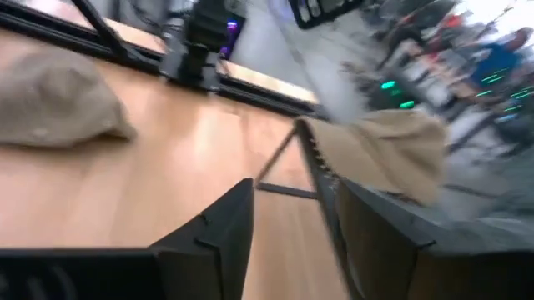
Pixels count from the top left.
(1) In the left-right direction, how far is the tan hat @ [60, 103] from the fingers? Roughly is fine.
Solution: Left: 11 inches
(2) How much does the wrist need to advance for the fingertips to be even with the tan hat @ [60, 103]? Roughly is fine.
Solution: 10 inches
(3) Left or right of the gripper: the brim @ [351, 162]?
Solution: Right
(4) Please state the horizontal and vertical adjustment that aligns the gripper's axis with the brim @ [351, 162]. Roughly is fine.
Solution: Right: 4 inches and down: 3 inches
